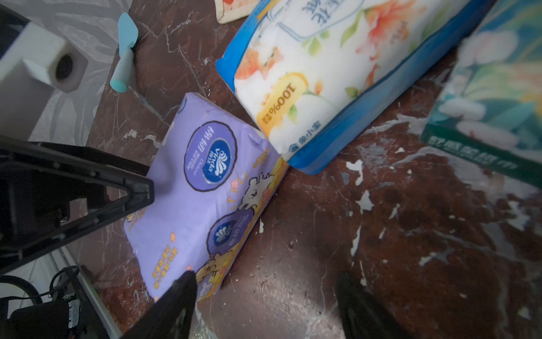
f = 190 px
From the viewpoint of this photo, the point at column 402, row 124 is 12.5 cm away.
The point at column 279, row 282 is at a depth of 14.7 cm.
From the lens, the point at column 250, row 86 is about 10.7 cm away.
